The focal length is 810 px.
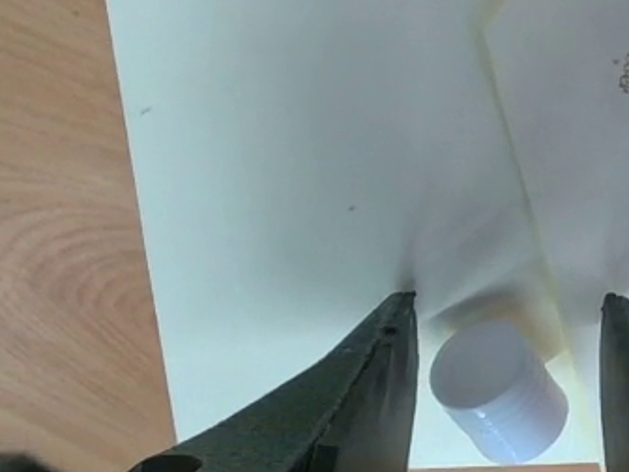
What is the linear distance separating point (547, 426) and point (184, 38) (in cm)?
8.9

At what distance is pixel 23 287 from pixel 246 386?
4.3 centimetres

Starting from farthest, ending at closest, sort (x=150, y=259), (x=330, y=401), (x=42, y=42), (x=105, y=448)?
1. (x=105, y=448)
2. (x=150, y=259)
3. (x=42, y=42)
4. (x=330, y=401)

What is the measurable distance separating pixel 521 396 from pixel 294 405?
55 millimetres

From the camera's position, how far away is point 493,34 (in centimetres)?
11.5

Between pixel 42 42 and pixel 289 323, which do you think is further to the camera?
pixel 289 323

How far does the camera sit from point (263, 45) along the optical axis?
0.391 ft

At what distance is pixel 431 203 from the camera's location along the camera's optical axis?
0.443 ft

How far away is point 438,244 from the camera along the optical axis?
0.460ft

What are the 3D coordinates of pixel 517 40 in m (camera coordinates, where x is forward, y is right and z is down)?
(0.115, 0.030, -0.029)

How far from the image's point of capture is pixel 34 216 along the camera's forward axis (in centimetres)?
14.3

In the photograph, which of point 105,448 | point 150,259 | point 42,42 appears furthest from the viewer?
point 105,448

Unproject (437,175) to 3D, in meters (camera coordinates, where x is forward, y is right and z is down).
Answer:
(0.132, 0.020, -0.010)

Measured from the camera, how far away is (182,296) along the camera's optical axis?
153 mm

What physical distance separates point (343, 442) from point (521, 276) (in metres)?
0.070

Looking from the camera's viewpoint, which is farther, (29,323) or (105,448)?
(105,448)

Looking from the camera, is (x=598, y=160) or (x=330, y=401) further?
(x=598, y=160)

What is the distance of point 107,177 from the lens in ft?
0.449

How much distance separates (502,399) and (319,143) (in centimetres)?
5.2

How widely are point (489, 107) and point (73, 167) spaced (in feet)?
0.212

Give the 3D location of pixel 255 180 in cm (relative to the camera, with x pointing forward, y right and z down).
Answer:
(13.5, -0.9, -0.9)

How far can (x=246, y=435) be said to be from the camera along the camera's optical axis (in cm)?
8.7

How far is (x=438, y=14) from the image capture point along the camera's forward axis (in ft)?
0.374
